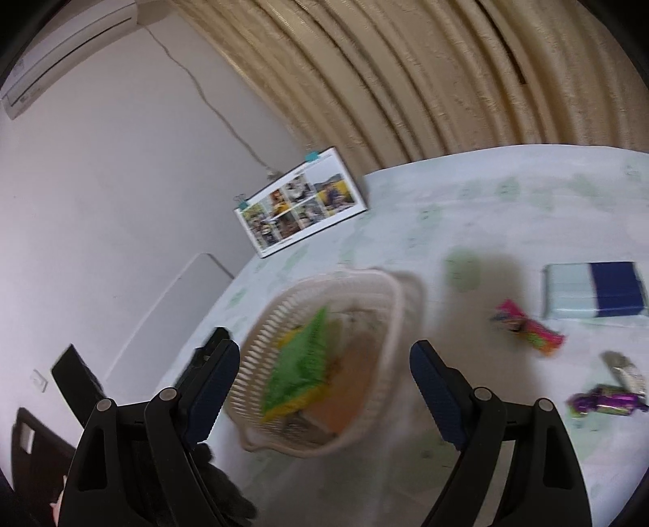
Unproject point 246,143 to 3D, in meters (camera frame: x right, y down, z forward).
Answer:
(-0.360, -0.625, 1.020)

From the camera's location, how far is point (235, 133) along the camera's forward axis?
0.98 metres

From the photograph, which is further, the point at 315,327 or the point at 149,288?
the point at 149,288

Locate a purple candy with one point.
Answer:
(604, 401)

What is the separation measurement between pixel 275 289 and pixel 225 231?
0.69 metres

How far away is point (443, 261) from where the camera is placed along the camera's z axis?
10.69 inches

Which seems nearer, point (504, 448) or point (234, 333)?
point (504, 448)

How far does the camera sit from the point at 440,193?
0.37 meters

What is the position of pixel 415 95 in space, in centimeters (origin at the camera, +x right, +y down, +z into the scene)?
(29.8, -58.3, 61.2)

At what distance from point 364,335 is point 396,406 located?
2.77 inches

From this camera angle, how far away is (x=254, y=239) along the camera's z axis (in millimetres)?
599

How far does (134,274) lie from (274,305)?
0.86 meters

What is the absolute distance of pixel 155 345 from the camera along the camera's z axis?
0.85 meters

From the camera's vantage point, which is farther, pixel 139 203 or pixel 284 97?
pixel 284 97

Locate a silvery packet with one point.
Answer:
(623,371)

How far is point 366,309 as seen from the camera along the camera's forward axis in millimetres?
236

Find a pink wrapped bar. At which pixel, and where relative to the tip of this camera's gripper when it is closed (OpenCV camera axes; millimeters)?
(527,326), offset (160, 3, 16)

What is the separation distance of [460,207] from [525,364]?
0.815 ft

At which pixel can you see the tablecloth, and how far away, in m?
(466, 211), 0.302 m

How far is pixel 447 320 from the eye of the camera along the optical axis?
0.22 m

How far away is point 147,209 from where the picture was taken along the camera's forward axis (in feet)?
2.62
